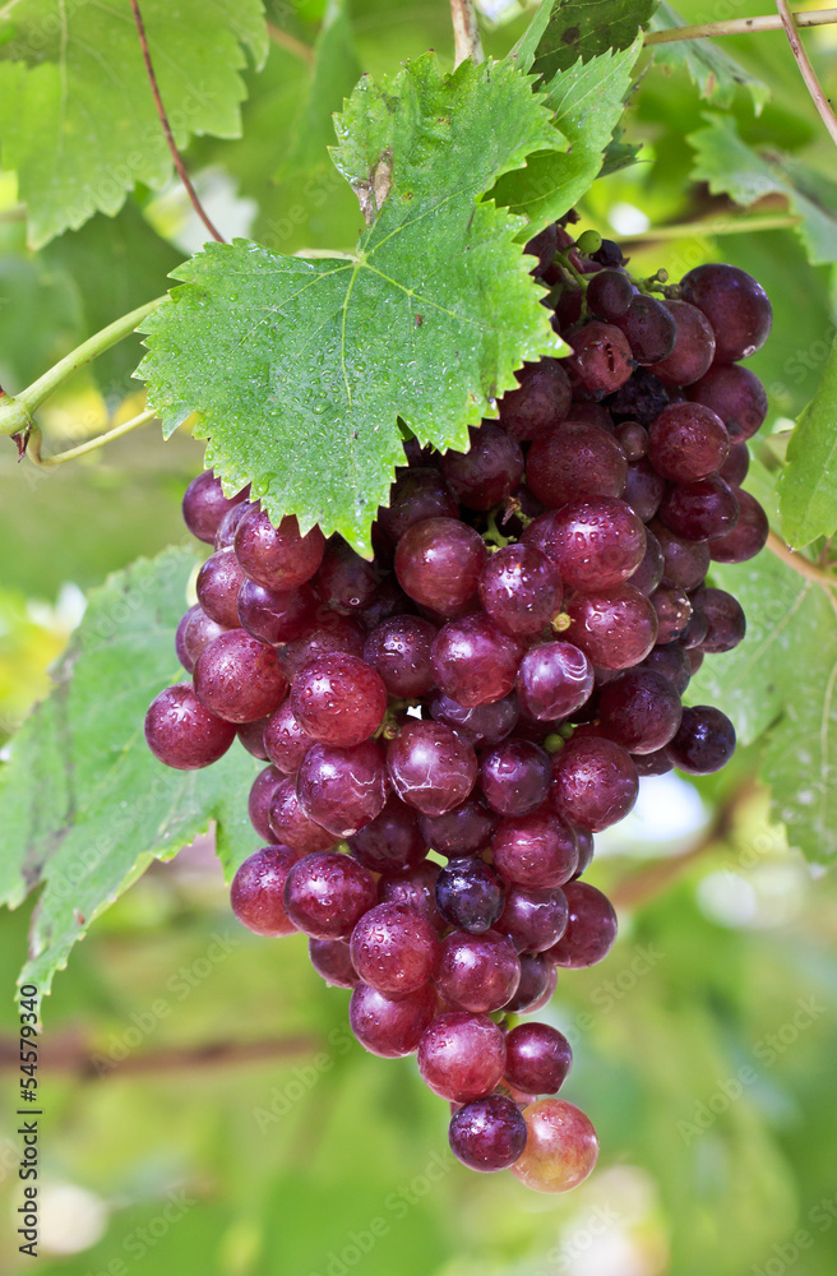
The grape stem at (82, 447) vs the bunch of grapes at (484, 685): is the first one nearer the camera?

no

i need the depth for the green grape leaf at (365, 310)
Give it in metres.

0.334 metres

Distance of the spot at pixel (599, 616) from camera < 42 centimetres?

yes

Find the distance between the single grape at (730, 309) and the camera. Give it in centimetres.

36.5 centimetres

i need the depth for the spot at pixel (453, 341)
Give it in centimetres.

32.2 centimetres

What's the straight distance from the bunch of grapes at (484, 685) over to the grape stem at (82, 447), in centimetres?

12.2 centimetres

